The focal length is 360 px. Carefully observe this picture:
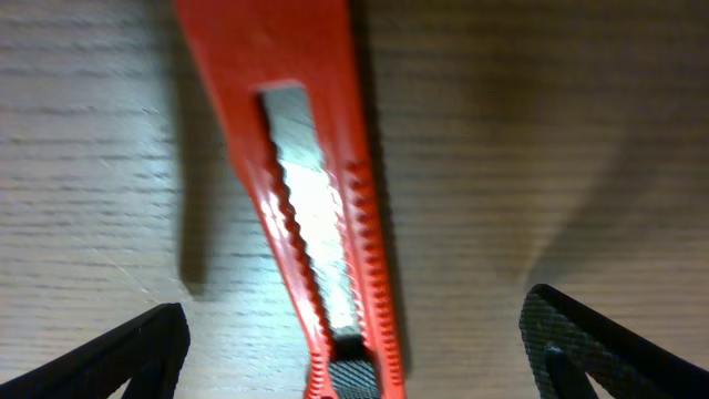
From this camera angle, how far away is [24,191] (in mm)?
82

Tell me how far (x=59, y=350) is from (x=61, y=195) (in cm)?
7.5

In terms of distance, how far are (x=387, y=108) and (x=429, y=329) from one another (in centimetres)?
7.4

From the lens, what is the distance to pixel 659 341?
113 millimetres

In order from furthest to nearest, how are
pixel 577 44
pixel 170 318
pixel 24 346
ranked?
pixel 24 346, pixel 170 318, pixel 577 44

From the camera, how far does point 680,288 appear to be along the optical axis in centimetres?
9.8

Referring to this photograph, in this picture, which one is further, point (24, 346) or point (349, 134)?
point (24, 346)

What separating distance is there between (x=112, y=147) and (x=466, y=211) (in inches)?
3.07

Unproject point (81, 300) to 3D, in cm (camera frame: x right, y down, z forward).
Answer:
(-8.0, 3.1, 10.6)

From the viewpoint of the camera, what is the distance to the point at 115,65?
0.064m

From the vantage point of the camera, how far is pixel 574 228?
0.085m

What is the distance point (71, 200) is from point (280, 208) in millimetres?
52

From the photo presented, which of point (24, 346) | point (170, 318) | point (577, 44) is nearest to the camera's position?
point (577, 44)

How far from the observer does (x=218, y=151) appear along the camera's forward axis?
74 millimetres

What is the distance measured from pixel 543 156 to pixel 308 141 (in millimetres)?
48

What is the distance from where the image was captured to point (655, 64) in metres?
0.062

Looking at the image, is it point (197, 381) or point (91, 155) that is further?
point (197, 381)

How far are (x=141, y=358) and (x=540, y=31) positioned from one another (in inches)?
3.95

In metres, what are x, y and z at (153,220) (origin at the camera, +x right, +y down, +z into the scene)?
(-0.048, 0.005, 0.086)

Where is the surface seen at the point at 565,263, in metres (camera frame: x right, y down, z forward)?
(0.056, 0.017, 0.092)

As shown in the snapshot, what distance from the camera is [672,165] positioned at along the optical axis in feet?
0.243

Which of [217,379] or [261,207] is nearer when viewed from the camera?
[261,207]

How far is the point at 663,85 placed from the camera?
64 millimetres
